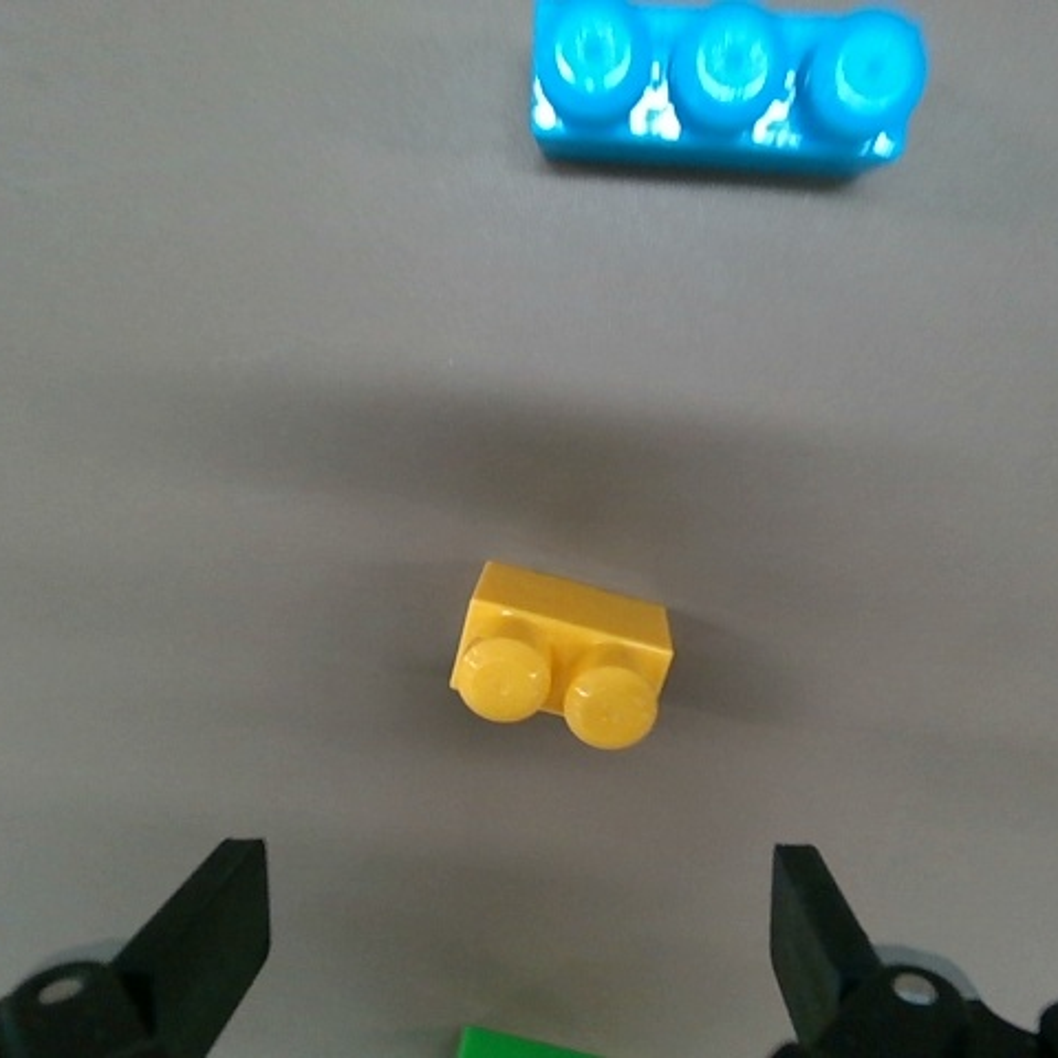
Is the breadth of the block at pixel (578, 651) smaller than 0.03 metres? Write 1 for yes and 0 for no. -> 0
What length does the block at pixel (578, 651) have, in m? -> 0.062
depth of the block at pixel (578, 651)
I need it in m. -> 0.257
